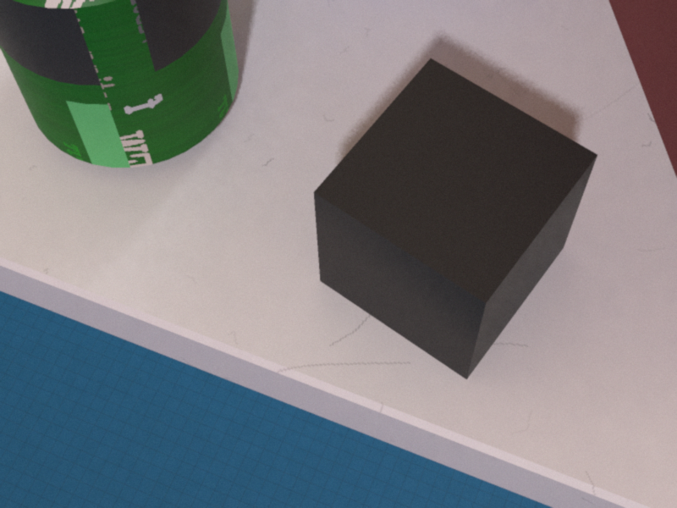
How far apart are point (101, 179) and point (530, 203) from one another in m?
0.146

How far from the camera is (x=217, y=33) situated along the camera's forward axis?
32.7 centimetres

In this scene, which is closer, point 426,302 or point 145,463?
point 426,302

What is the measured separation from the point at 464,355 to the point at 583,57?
0.127m

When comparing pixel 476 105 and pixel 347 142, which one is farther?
pixel 347 142

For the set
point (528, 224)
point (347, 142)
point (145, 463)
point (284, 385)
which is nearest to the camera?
point (528, 224)

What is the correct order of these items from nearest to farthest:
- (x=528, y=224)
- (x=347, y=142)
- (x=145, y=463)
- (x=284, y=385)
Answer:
(x=528, y=224)
(x=284, y=385)
(x=347, y=142)
(x=145, y=463)

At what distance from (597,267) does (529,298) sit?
24 mm

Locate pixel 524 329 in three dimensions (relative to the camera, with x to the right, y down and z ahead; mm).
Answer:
(56, 23, 329)

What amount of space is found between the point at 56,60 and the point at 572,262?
0.166 meters

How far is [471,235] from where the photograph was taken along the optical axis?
28.2 centimetres

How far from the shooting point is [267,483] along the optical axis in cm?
127.1

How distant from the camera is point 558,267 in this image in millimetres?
338

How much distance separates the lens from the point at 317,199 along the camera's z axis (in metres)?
0.290

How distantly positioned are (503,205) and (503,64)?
0.339 ft

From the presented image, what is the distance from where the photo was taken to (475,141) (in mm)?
295

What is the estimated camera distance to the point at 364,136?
296 millimetres

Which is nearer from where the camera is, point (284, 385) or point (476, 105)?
point (476, 105)

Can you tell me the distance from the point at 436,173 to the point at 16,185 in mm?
147

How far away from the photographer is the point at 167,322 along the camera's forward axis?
0.332m

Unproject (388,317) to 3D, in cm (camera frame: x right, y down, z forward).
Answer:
(1.5, 1.9, 32.3)

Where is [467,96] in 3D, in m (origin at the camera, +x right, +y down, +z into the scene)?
(0.036, -0.044, 0.302)

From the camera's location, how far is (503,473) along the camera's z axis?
1.059 ft
